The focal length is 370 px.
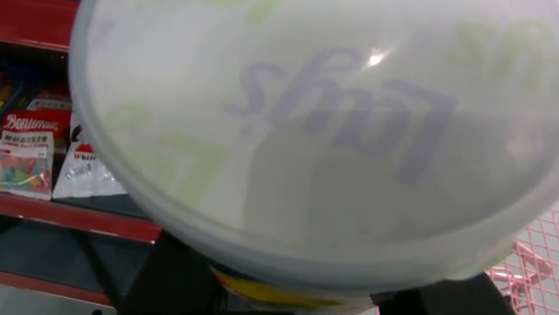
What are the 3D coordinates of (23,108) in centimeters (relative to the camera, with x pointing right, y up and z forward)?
(-50.4, 9.7, 69.9)

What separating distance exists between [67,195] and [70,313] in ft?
1.681

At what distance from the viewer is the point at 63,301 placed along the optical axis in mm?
969

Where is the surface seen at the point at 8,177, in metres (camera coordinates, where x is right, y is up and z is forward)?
(-0.479, -0.035, 0.629)

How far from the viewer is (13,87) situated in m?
0.717

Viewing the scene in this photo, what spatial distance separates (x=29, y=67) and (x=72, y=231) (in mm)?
466

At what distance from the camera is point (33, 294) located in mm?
972

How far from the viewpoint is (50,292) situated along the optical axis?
0.964 m

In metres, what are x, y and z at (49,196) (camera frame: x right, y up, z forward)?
(-0.404, -0.068, 0.628)

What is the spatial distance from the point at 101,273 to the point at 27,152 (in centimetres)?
44.1

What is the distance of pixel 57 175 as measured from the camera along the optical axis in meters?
0.643

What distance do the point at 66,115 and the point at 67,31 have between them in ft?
1.499

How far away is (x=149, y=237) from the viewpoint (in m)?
0.645

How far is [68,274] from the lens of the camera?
37.08 inches

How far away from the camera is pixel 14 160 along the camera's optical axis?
63.6cm

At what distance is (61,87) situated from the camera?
0.743 m
